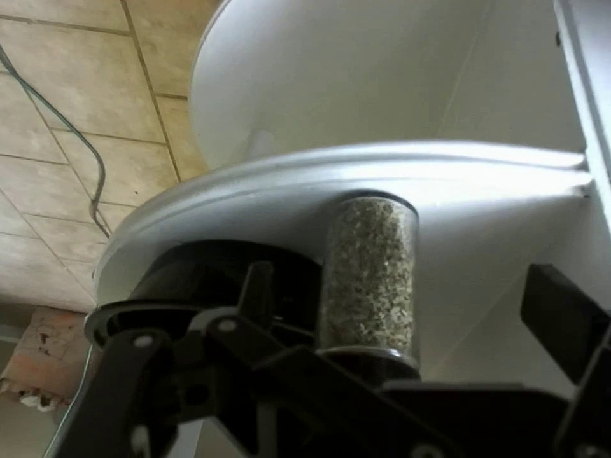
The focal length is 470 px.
Find the depth of the spot at (x=11, y=339). (in m) A rough figure will do. Tell me briefly.
=> Around 2.70 m.
Find the depth of the spice bottle seen at (x=370, y=274). (in m) A rough figure will do. Tell me briefly.
=> Around 0.19 m.
Find the depth of the white curved shelf seen at (x=491, y=168). (in m) A rough figure will do. Tell me briefly.
=> Around 0.20 m.
